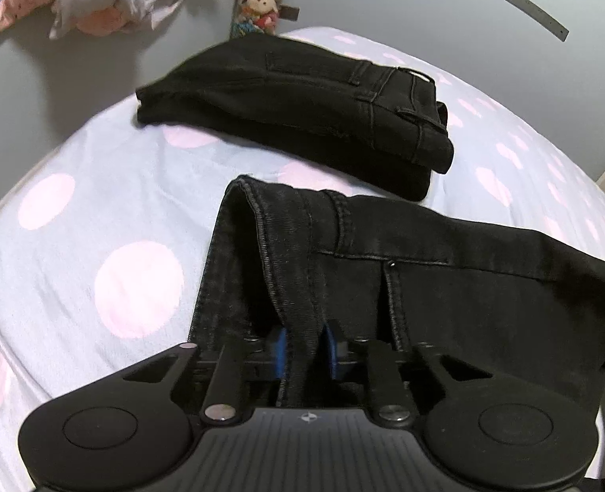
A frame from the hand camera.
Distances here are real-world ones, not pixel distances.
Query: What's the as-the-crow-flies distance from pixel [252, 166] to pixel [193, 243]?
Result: 9.7 cm
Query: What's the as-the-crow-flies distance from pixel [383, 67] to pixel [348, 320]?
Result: 32.0 cm
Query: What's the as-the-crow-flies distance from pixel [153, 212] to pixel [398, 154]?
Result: 21.8 cm
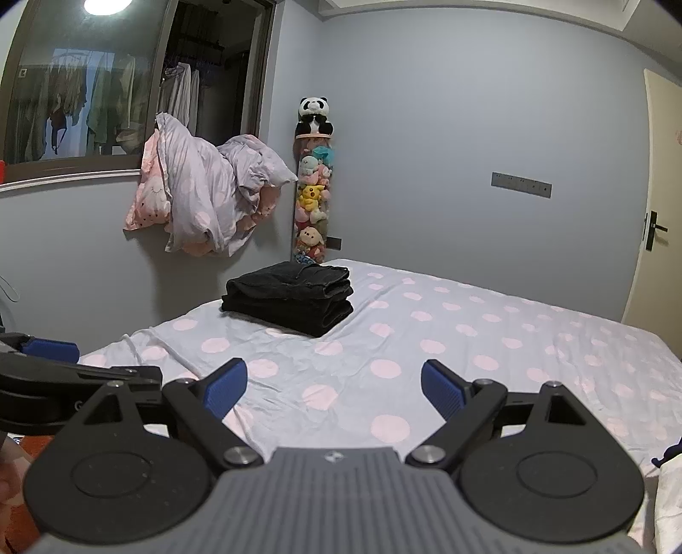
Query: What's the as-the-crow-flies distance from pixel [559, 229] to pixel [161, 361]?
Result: 212.6 cm
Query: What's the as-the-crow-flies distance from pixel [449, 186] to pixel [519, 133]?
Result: 62.3 cm
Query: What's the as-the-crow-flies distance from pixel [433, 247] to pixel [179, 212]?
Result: 157.2 cm
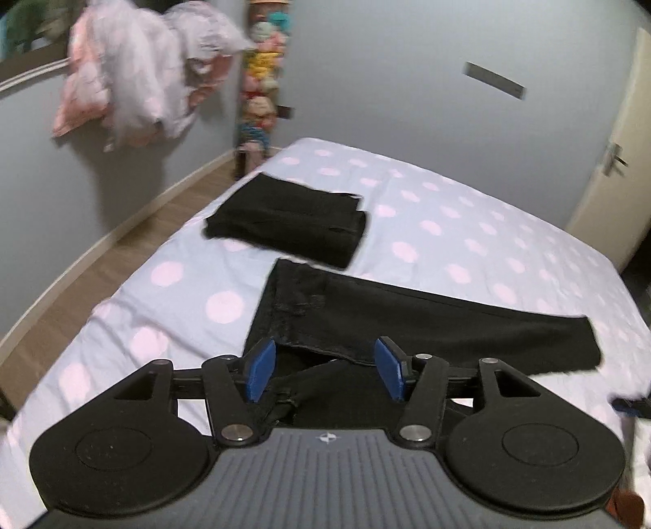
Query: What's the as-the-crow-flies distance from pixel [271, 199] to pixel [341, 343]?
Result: 37.2 cm
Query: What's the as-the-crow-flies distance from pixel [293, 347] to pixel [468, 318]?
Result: 36.6 cm
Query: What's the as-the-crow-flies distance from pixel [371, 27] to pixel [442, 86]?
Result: 57.1 cm
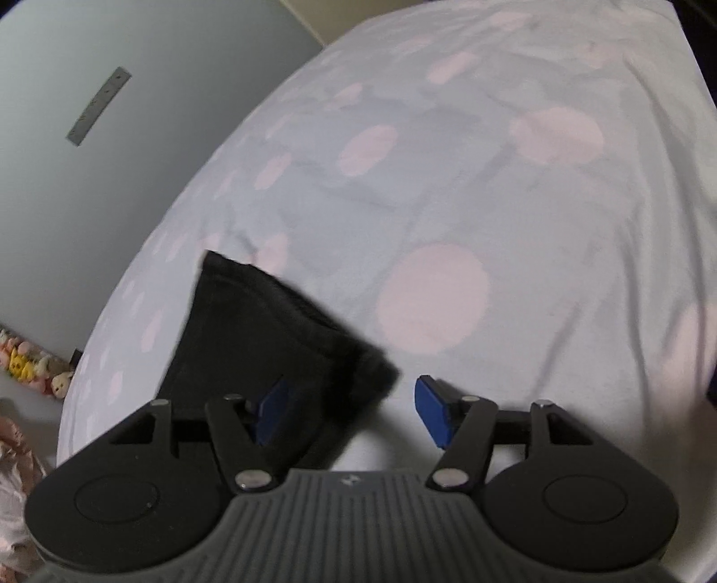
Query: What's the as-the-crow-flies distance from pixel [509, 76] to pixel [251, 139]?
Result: 51.0 cm
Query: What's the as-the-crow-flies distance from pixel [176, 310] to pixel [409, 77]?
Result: 41.5 cm
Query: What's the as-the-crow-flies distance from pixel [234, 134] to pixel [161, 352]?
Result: 60.5 cm
